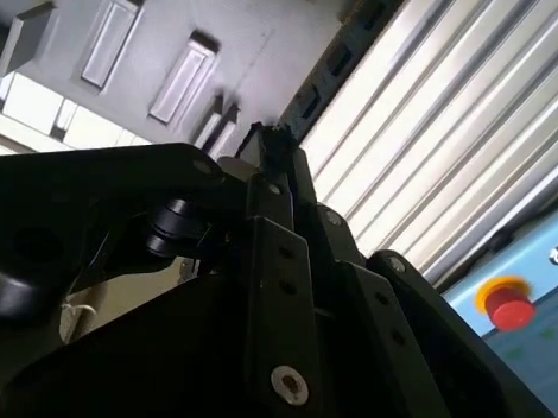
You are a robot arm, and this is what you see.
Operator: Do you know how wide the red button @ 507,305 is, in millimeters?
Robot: 28 millimeters
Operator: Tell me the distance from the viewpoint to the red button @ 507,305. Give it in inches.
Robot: 12.2 inches
